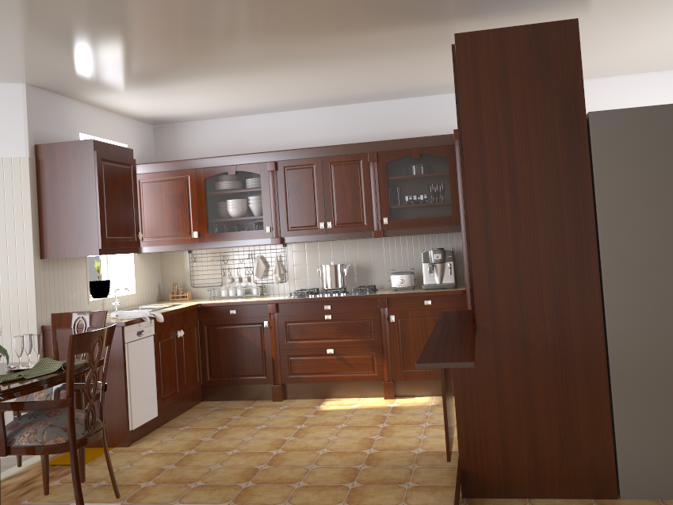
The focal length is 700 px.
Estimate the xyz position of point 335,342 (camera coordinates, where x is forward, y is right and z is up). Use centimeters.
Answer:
(560, -1, -71)

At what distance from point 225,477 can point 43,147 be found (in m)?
2.52

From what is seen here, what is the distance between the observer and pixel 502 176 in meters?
3.27

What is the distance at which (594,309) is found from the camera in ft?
10.5

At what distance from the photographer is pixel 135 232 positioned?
202 inches

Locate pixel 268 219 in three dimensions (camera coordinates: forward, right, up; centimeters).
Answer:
(581, -57, 27)

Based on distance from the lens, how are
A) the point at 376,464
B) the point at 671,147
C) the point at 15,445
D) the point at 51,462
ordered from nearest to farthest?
1. the point at 15,445
2. the point at 671,147
3. the point at 376,464
4. the point at 51,462

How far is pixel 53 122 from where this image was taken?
496 centimetres

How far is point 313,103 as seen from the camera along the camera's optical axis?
5966 millimetres

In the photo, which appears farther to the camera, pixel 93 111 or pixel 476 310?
pixel 93 111

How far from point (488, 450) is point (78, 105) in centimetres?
390

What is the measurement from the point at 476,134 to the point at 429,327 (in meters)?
2.45

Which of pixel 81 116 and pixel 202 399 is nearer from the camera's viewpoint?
pixel 81 116

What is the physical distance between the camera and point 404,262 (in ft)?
19.9

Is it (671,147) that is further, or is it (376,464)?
(376,464)

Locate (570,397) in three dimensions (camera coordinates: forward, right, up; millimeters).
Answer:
(3233, 1064, -658)

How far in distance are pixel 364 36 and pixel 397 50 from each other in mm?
415

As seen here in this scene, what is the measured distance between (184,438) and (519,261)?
2.67 metres

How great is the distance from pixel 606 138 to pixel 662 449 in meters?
1.41

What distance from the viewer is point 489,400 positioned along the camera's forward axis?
3.31 metres

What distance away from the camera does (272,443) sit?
14.7 feet

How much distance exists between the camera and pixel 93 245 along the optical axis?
465 cm

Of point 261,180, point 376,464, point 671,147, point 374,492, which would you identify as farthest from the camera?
point 261,180
